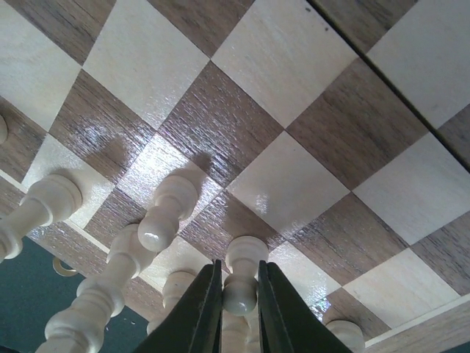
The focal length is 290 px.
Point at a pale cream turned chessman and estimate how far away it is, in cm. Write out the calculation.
Location: (247, 250)
Edge pixels: (232, 313), (251, 237)
Size in pixels = √((251 − 232)² + (313 − 237)²) = 78 px
Actual size ≈ 2.8 cm
Distance from the camera = focal length × actual size / size in pixels = 290 × 2.8 / 78 = 10.4 cm
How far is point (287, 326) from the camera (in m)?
0.055
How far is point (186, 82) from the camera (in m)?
0.088
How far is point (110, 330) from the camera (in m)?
0.188
